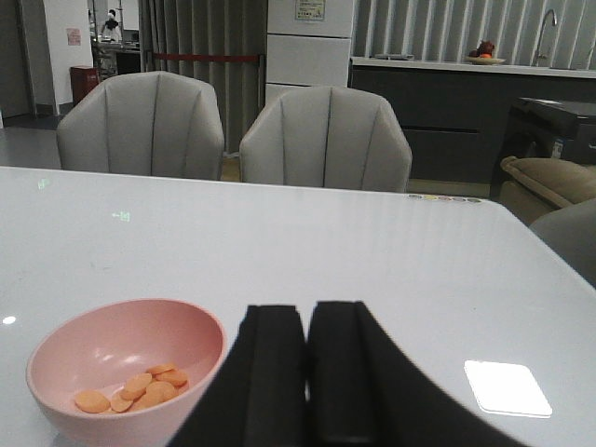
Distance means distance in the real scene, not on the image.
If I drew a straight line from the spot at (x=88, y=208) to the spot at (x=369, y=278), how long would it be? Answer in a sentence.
The vector from the spot at (x=88, y=208) to the spot at (x=369, y=278) has a length of 47.7cm.
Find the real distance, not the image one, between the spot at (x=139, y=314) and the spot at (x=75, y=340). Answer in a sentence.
A straight line from the spot at (x=139, y=314) to the spot at (x=75, y=340) would be 5.1cm long.
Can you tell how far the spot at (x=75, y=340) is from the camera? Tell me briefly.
The spot at (x=75, y=340) sits 36.1cm from the camera.
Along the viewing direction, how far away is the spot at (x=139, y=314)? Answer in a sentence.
The estimated depth of the spot at (x=139, y=314) from the camera is 39.2cm.
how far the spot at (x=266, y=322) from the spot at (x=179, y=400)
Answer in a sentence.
The estimated distance from the spot at (x=179, y=400) to the spot at (x=266, y=322) is 21.8cm.
